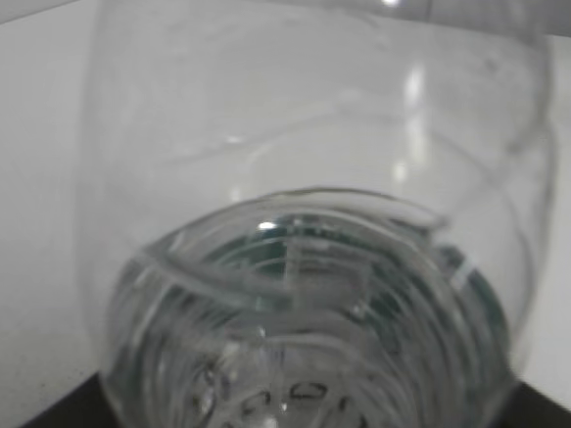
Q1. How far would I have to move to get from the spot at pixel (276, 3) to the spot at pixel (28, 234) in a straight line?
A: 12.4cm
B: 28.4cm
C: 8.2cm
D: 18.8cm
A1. B

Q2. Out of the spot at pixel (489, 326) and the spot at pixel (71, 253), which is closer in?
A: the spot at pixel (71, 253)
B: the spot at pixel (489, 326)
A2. B

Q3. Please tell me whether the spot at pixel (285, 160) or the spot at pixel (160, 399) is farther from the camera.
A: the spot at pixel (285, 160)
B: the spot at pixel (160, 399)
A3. A

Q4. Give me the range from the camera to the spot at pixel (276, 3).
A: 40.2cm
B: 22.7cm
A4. A

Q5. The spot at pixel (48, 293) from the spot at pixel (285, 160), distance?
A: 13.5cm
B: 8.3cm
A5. A

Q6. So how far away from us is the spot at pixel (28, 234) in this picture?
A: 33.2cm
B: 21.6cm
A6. B

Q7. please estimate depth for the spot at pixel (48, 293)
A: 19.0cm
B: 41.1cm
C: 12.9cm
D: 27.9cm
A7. A

